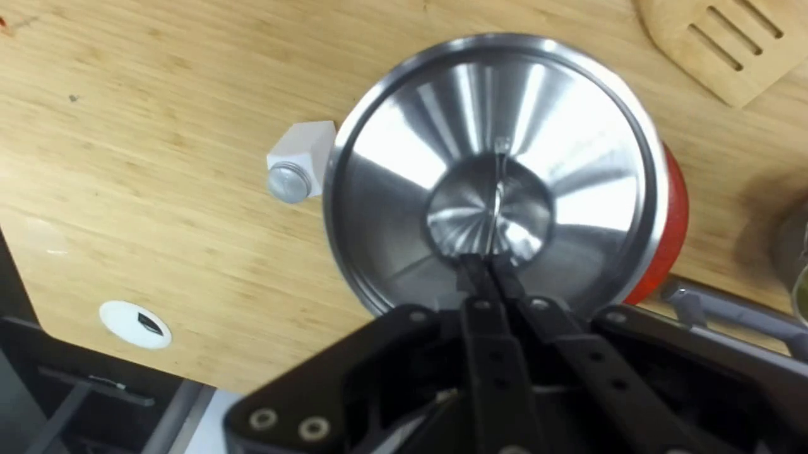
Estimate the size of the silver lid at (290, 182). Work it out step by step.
Actual span ≈ 3.2 cm
Endpoints: (267, 182), (310, 182)
Apparent span = 310 - 267 = 43 px
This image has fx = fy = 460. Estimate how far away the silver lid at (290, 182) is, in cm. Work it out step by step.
Depth = focal length * actual span / apparent span = 460 * 3.2 / 43 = 34.2 cm
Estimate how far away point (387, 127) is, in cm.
18.0
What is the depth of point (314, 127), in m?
0.36
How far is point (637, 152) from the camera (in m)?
0.17
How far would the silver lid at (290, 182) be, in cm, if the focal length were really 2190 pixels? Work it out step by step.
Depth = focal length * actual span / apparent span = 2190 * 3.2 / 43 = 163.0 cm
